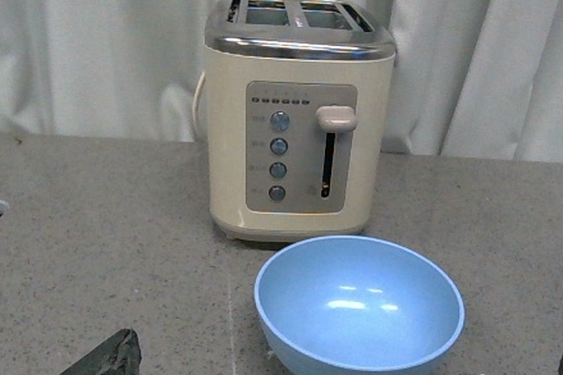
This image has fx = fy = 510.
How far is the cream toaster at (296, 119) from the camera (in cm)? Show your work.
Actual span: about 14.6 cm
Opposite edges: (207, 119), (384, 119)
Span in the image = 384 - 207 = 177 px
Distance = focal length * actual span / span in the image = 510 * 14.6 / 177 = 42.1 cm
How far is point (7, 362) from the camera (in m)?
0.347
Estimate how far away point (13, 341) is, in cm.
36.4
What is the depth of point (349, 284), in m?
0.406
